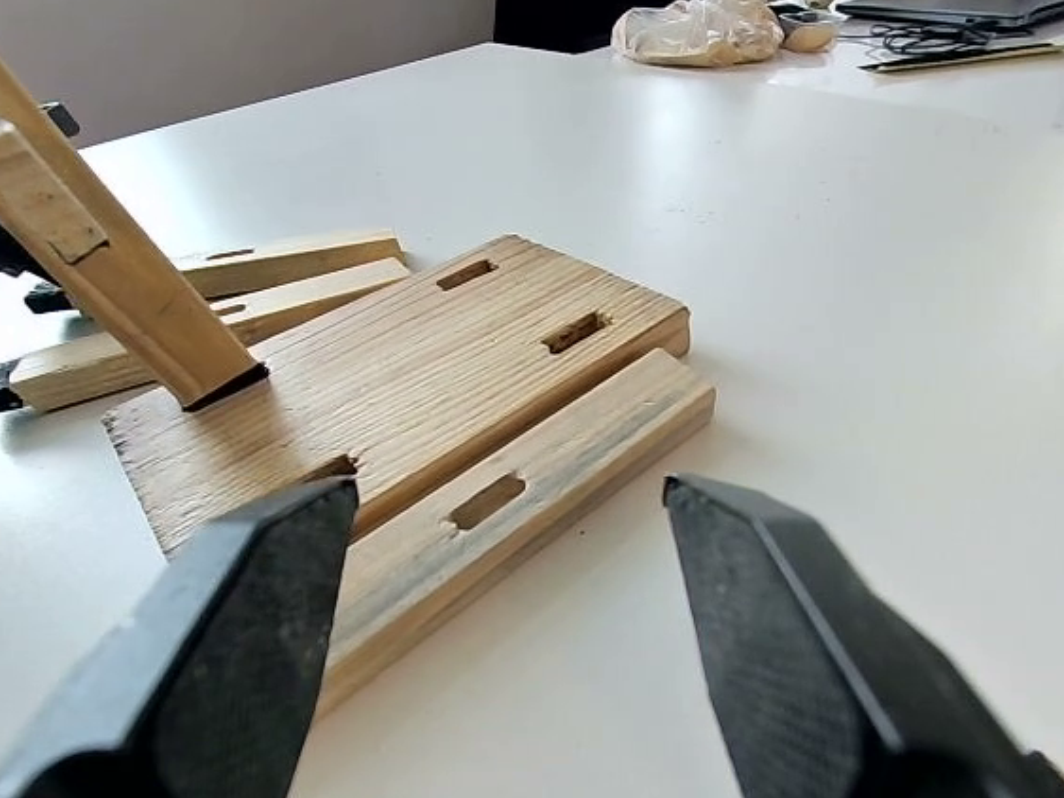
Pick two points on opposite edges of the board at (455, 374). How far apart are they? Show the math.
True span ≈ 21.1 cm
Edges: (146, 512), (649, 289)
Span in the image = sqrt((649 - 146)^2 + (512 - 289)^2) = 550 px
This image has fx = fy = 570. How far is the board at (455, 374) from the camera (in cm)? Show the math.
Depth = focal length * true span / span in the image = 570 * 21.1 / 550 = 21.9 cm
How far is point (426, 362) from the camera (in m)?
0.236
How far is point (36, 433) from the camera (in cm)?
27.8
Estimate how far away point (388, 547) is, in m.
0.169
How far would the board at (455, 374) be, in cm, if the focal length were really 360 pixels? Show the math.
Depth = focal length * true span / span in the image = 360 * 21.1 / 550 = 13.8 cm
